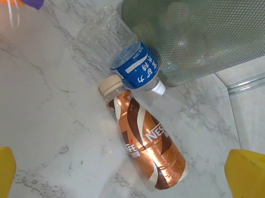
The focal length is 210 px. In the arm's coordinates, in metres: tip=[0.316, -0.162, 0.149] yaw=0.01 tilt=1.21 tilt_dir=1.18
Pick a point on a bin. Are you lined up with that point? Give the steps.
Bin: pixel (205, 25)
Where the gripper would land if lowered straight down: (4, 182)
Error right in the image ≈ 0.158 m
Error up in the image ≈ 0.208 m
Image right, in the arm's axes = (cos(yaw), sin(yaw)) = (cos(0.01), sin(0.01)) = (1.000, 0.010)
Image up, in the arm's axes = (-sin(yaw), cos(yaw)) = (-0.010, 1.000)
Move = error right * image right + error up * image up = 0.158 * (1.000, 0.010) + 0.208 * (-0.010, 1.000) = (0.156, 0.210) m
Target = tip + move = (0.316, -0.162) + (0.156, 0.210) = (0.472, 0.048) m
Length of the move = sqrt(0.156^2 + 0.210^2) = 0.262 m
Lined up (within 0.02 m)? 0.262 >= 0.02, so no
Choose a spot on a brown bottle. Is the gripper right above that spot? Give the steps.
Brown bottle: pixel (148, 143)
Where the gripper would land if lowered straight down: (4, 182)
Error right in the image ≈ 0.143 m
Error up in the image ≈ 0.058 m
Image right, in the arm's axes = (cos(yaw), sin(yaw)) = (cos(0.01), sin(0.01)) = (1.000, 0.010)
Image up, in the arm's axes = (-sin(yaw), cos(yaw)) = (-0.010, 1.000)
Move = error right * image right + error up * image up = 0.143 * (1.000, 0.010) + 0.058 * (-0.010, 1.000) = (0.142, 0.059) m
Target = tip + move = (0.316, -0.162) + (0.142, 0.059) = (0.458, -0.103) m
Length of the move = sqrt(0.142^2 + 0.059^2) = 0.154 m
Lined up (within 0.02 m)? 0.154 >= 0.02, so no
